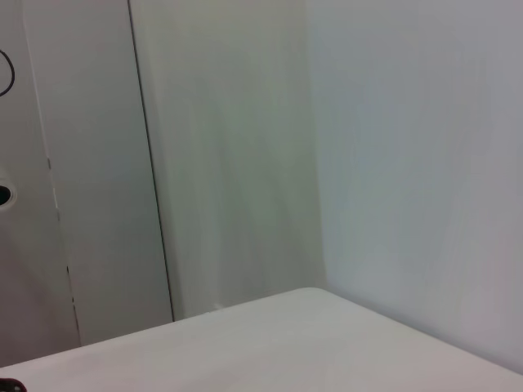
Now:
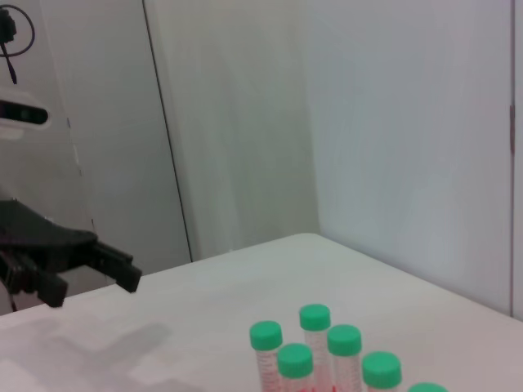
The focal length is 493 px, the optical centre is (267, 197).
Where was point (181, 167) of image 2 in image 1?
[167, 213]
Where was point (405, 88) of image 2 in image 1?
[435, 119]
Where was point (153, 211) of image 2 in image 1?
[134, 260]
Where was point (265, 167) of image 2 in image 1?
[259, 213]
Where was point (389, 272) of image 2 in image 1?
[413, 337]
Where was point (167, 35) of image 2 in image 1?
[158, 76]
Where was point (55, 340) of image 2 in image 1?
out of view
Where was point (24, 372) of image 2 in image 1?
out of view
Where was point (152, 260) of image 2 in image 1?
[130, 314]
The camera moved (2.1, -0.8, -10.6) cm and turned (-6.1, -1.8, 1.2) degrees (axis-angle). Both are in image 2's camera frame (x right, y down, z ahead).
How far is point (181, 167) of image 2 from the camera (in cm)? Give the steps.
Match in image 1: (167, 213)
Lens distortion: small
With the camera's turn undone = (167, 213) rotated by (6.1, 1.8, -1.2) degrees = (183, 162)
Disparity in y = 162 - 167 = -5 px, too small to triangulate
Depth by eye ≈ 189.1 cm
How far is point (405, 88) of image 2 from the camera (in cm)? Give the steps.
Match in image 1: (435, 119)
Lens distortion: small
With the camera's turn undone = (435, 119) rotated by (6.1, 1.8, -1.2) degrees = (454, 59)
Disparity in x = 454 - 405 = 49 px
Pixels from centre = 454 - 267 = 187 px
Depth = (focal length * move right - pixels from centre * move ahead) / disparity = (493 * 2.1 - 187 * (-10.6)) / 49 = (1035.3 - (-1982.2)) / 49 = 3017.5 / 49 = 61.6 cm
